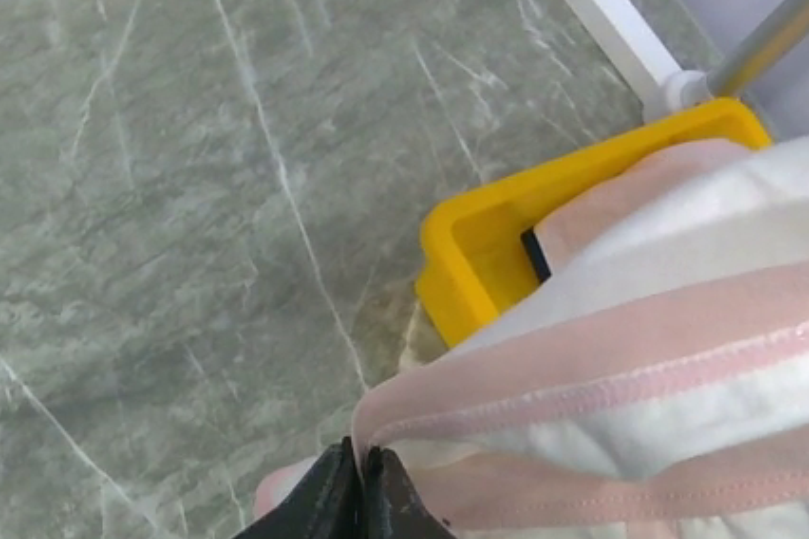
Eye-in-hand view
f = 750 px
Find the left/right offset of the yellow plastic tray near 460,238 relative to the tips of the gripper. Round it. 4 centimeters to the right
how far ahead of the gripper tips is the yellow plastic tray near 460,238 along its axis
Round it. 20 centimeters
